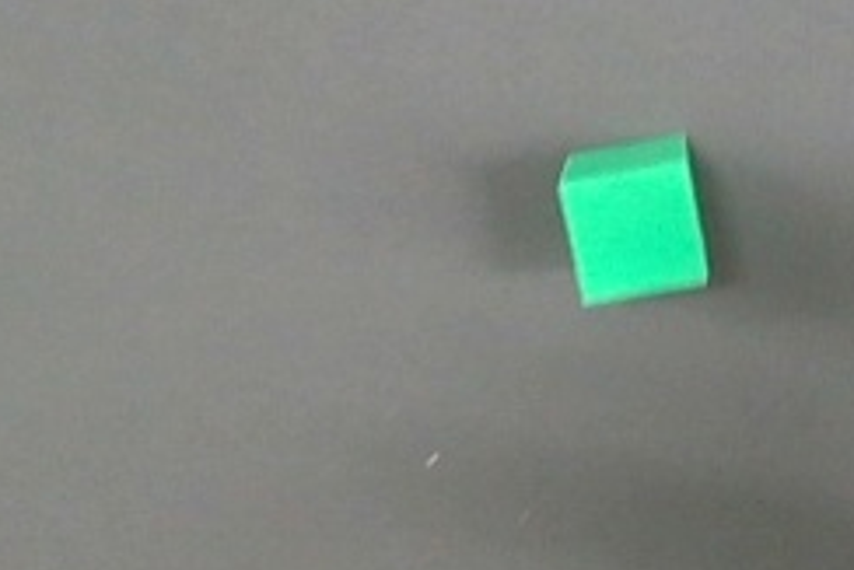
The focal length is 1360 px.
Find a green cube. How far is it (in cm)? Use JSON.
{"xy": [624, 194], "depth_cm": 36.9}
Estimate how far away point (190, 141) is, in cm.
40.2
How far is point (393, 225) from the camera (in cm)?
40.8
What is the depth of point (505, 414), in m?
0.426
